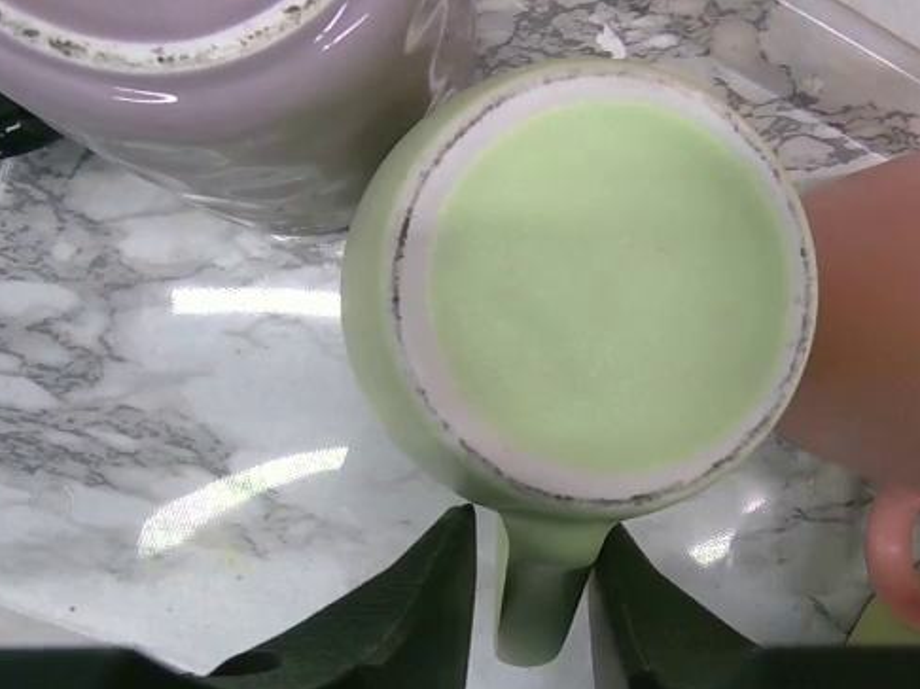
The light green mug at (582, 262) is approximately 61 mm in width.
The mauve mug at (252, 89) is at a depth of 100 mm.
